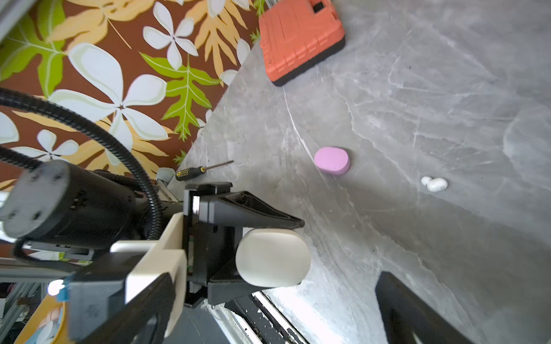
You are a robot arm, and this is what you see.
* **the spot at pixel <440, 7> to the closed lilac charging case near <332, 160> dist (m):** 0.348
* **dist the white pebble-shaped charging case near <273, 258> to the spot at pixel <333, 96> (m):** 0.362
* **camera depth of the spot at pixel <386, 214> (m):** 0.295
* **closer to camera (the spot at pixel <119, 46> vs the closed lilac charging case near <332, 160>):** closed lilac charging case near <332, 160>
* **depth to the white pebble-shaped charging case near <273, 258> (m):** 0.158
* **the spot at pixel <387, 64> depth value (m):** 0.389
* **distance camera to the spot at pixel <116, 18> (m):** 0.467
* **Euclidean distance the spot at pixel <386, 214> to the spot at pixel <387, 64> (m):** 0.273
